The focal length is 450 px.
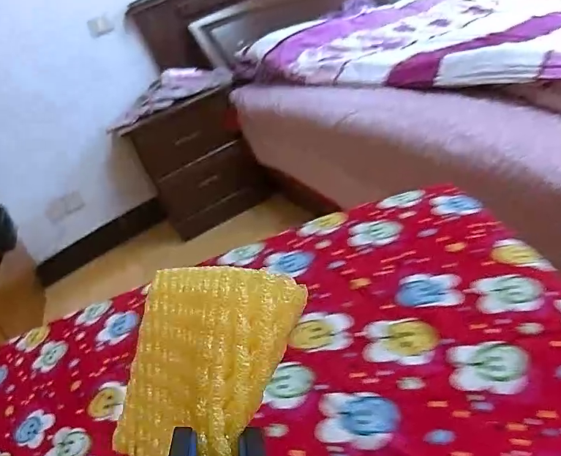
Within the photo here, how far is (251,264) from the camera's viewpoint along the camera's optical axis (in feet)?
1.198

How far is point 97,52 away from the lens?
1741mm

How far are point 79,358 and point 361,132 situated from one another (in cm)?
82.1

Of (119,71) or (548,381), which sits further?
(119,71)

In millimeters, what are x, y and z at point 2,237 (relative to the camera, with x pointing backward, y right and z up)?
(-1411, -988, 6)

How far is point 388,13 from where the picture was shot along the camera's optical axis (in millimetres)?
1755

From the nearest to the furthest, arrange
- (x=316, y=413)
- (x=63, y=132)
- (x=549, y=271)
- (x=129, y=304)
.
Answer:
(x=316, y=413), (x=549, y=271), (x=129, y=304), (x=63, y=132)

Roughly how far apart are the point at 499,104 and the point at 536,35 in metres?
0.584

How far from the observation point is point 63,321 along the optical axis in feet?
1.279

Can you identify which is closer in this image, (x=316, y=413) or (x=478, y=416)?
(x=478, y=416)

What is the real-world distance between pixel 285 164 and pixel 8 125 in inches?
46.80

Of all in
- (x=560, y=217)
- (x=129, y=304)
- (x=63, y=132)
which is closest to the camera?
(x=129, y=304)

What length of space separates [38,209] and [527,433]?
2036mm

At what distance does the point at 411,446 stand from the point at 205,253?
1.505m

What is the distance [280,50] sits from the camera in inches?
61.55

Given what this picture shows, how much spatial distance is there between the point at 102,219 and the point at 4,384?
1726 mm

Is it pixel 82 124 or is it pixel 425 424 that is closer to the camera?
pixel 425 424

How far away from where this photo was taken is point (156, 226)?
2.011 m

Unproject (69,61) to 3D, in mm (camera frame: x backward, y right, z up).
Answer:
(-1702, -857, 757)

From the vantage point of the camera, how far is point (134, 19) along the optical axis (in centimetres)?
176.0

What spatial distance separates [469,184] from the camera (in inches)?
28.64

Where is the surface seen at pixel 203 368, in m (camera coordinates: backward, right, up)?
(-0.126, -0.022, -0.041)

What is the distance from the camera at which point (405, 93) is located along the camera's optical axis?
104.4cm
